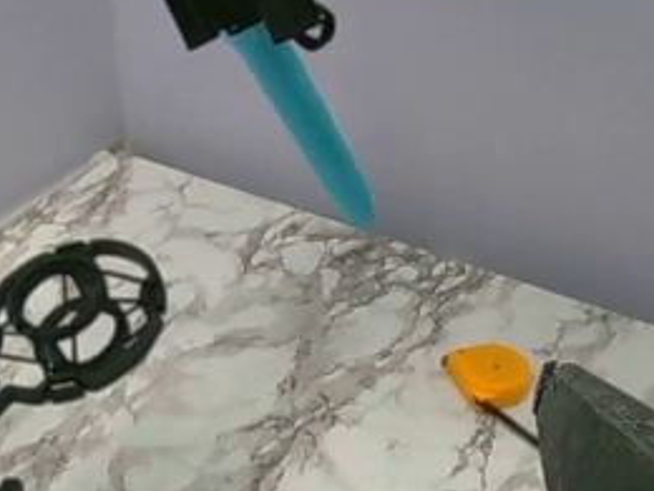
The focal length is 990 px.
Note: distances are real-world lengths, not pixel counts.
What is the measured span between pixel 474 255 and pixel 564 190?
12.1 cm

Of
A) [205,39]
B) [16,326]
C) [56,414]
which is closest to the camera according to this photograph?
[16,326]

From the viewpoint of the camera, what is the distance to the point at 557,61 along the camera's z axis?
839 mm

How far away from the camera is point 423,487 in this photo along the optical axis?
0.70 m

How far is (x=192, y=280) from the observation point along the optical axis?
0.89m

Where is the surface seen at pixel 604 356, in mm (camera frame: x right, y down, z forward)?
(231, 93, 830)

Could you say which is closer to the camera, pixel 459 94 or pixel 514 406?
pixel 514 406

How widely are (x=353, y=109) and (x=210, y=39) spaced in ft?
1.29

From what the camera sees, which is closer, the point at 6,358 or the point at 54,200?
the point at 6,358

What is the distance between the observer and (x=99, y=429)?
72.9cm

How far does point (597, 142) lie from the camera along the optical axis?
0.86 metres

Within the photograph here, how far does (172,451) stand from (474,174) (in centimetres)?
39.5

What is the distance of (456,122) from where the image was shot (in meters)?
0.91

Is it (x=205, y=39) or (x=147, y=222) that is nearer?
(x=205, y=39)

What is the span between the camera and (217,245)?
0.94 meters

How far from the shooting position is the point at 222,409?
0.75 m

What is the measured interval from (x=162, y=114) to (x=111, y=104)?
0.06 m

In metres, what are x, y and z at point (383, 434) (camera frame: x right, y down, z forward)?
(0.042, 0.142, 0.739)

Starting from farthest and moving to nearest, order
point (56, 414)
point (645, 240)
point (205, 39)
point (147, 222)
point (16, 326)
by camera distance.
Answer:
point (147, 222) > point (645, 240) > point (56, 414) > point (205, 39) > point (16, 326)

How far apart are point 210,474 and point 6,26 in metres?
0.47

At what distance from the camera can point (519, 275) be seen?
0.96 m

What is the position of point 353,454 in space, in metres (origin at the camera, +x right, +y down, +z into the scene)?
(0.019, 0.153, 0.720)

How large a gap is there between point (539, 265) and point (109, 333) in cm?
53.3
